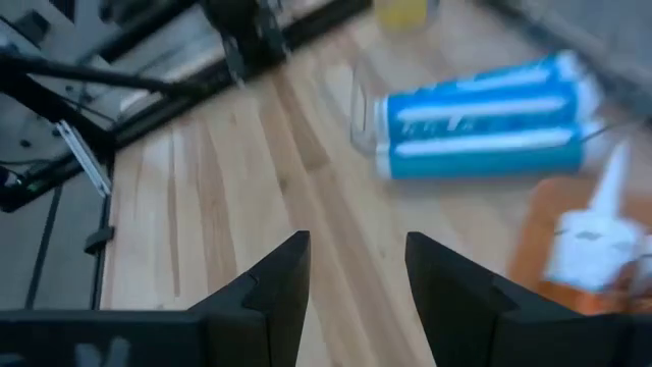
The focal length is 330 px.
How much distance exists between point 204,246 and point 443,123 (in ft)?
1.179

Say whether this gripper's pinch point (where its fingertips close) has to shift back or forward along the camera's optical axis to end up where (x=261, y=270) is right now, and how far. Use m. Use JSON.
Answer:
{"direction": "back", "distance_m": 0.034}

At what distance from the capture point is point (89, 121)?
626 millimetres

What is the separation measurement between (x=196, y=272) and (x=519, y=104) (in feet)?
1.471

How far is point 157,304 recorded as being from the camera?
452 millimetres

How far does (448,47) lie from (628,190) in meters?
0.299

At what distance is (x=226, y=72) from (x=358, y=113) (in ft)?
1.018

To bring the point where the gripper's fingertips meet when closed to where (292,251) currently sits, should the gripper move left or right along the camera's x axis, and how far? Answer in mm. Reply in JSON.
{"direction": "left", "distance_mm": 20}

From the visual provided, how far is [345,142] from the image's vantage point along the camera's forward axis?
477 millimetres

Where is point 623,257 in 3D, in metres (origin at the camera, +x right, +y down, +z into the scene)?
(0.210, 0.051, 0.232)

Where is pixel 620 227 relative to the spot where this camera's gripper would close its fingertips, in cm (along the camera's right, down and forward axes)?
(20.7, 1.3, 13.4)

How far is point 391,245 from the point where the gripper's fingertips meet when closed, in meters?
0.280

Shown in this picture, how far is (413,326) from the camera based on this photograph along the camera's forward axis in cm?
32.9

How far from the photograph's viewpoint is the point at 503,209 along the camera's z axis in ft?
1.164

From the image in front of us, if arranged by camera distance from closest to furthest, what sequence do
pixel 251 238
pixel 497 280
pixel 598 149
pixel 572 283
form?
pixel 497 280
pixel 572 283
pixel 598 149
pixel 251 238

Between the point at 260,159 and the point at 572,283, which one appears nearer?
the point at 572,283

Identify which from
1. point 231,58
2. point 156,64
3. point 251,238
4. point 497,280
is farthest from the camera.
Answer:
point 156,64

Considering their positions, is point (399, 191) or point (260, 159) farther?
point (260, 159)

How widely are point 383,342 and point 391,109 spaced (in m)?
0.247

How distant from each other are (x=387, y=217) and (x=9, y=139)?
12.561 ft

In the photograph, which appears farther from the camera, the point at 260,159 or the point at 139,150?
the point at 139,150

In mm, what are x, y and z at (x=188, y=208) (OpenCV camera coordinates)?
(-220, 36, 524)

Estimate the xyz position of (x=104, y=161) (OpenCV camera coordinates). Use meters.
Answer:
(-0.456, -0.050, 0.671)

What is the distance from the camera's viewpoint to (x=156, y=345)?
0.118ft

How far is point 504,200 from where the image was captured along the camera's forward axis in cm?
35.9

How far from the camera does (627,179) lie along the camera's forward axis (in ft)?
1.084

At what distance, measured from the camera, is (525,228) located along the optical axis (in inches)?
13.31
